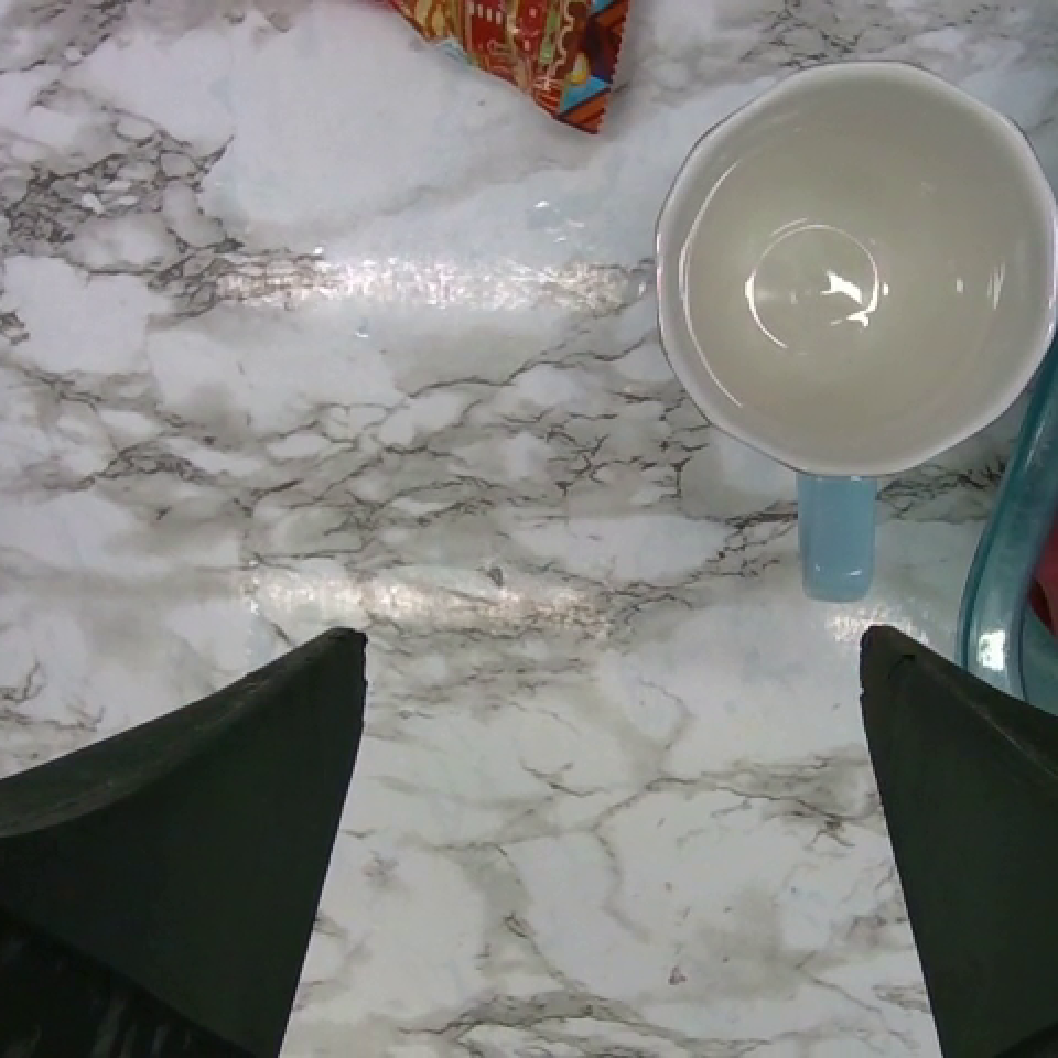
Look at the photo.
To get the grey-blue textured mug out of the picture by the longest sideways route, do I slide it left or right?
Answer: left
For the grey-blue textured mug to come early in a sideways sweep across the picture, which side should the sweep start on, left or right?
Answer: right
